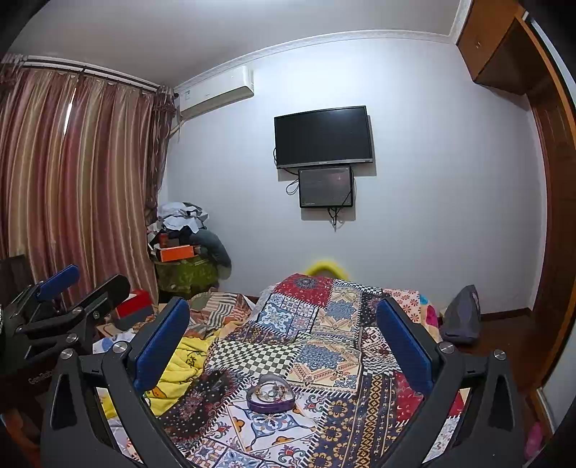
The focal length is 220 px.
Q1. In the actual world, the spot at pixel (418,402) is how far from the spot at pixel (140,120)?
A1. Estimated: 9.0 feet.

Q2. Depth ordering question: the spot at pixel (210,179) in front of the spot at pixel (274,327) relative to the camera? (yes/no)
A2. No.

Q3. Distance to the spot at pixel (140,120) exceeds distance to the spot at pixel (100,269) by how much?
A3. Roughly 1.1 feet.

